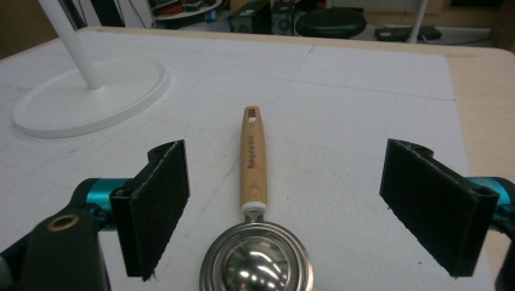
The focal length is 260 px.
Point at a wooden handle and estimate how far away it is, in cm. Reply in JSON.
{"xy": [253, 181], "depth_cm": 21.2}
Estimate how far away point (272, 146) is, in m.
0.268
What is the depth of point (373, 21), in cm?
211.9
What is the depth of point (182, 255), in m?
0.190
